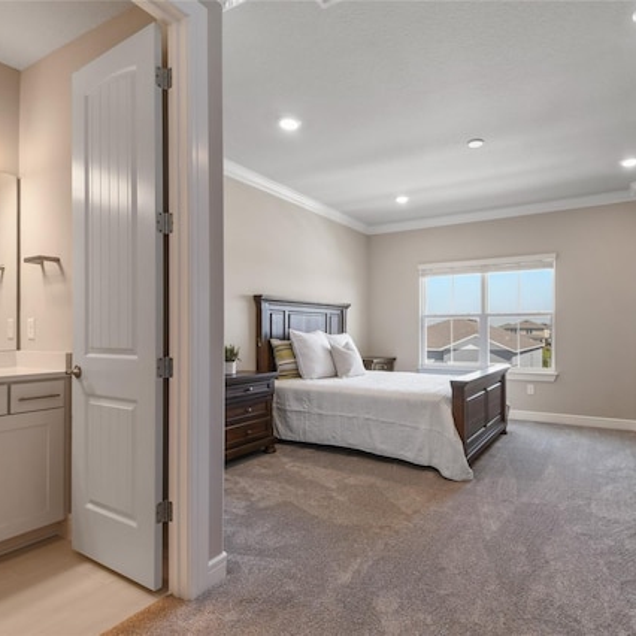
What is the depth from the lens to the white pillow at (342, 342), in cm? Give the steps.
Edges: (326, 336), (355, 343)
Real size parallel to the image plane ≈ 34.3 cm
Size in the image = √((355 - 326)² + (343 - 336)²) = 30 px
Focal length ≈ 440 px
Depth = focal length × real size / size in the image = 440 × 34.3 / 30 = 503.1 cm
